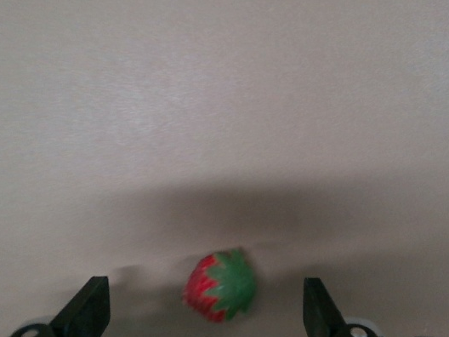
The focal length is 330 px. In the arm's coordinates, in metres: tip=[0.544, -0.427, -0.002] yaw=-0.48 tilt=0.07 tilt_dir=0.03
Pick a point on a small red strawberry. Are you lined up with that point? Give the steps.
Small red strawberry: pixel (220, 286)
Where the gripper would land: (207, 284)
Error right in the picture ≈ 0.007 m
Error up in the picture ≈ 0.005 m
Picture right, in the arm's axes = (cos(yaw), sin(yaw)) = (cos(-0.48), sin(-0.48)) = (0.887, -0.462)
Picture up, in the arm's axes = (-sin(yaw), cos(yaw)) = (0.462, 0.887)
Move = error right * picture right + error up * picture up = 0.007 * (0.887, -0.462) + 0.005 * (0.462, 0.887) = (0.009, 0.001) m
Goal = tip + move = (0.544, -0.427) + (0.009, 0.001) = (0.553, -0.426) m
Distance to move = sqrt(0.009^2 + 0.001^2) = 0.009 m
Lined up (within 0.02 m)? 0.009 < 0.02, so yes
